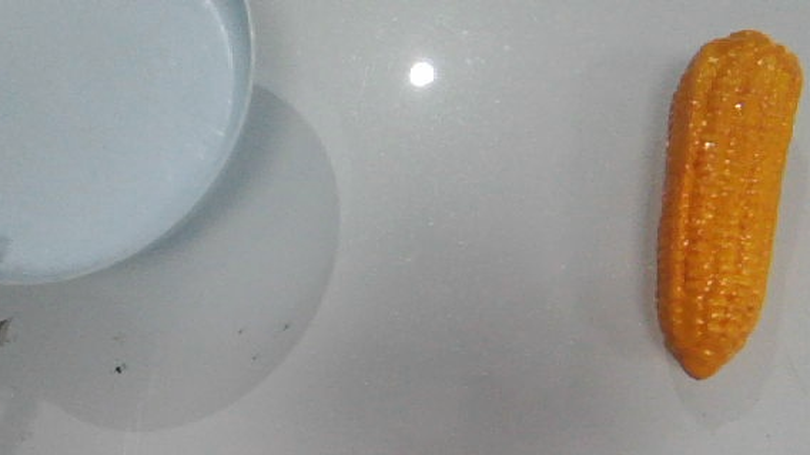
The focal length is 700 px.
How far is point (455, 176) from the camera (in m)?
0.327
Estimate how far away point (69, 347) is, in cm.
35.0
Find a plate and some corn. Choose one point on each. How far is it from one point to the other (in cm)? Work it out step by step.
Plate: pixel (101, 110), depth ≈ 35.3 cm
Corn: pixel (739, 91), depth ≈ 26.5 cm
Gap across the image ≈ 27.7 cm
Depth gap = 35.3 − 26.5 = 8.8 cm
Straight-line distance = √(gap across the image² + depth gap²) = √(27.7² + 8.8²) = 29.1 cm
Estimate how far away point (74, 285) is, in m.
0.357
